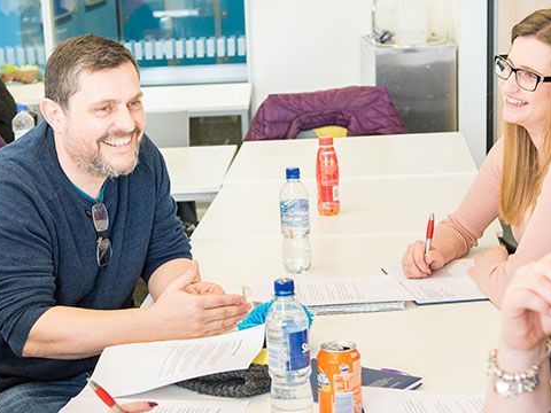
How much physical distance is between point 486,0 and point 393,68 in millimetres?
635

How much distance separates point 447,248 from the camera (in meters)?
2.30

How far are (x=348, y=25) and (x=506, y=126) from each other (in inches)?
166

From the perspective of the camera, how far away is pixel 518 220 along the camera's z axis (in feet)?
7.46

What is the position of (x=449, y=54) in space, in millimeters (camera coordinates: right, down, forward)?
(967, -849, 5208)

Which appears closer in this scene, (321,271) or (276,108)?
(321,271)

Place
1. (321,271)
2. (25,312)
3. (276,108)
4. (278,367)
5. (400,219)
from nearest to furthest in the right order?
(278,367), (25,312), (321,271), (400,219), (276,108)

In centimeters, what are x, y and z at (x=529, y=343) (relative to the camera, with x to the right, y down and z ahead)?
(34, 19, 127)

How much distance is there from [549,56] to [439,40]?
3.37 metres

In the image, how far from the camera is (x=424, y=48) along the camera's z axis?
5233mm

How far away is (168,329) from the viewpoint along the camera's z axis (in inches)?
67.9

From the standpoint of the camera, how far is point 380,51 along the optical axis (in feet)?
17.2

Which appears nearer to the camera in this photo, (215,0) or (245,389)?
(245,389)

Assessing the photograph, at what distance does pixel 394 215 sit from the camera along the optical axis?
282cm

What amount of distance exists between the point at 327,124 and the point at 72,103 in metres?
3.20

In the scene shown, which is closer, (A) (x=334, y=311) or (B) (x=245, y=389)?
(B) (x=245, y=389)

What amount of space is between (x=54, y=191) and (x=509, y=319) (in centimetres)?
100

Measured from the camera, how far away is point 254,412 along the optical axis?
1466 mm

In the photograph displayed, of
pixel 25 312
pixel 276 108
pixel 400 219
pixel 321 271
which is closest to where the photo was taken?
pixel 25 312

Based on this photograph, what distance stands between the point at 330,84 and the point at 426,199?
143 inches

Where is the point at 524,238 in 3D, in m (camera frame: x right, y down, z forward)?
(0.52, 0.07, 1.97)

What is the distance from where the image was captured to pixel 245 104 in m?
5.61

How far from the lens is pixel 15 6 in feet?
21.8
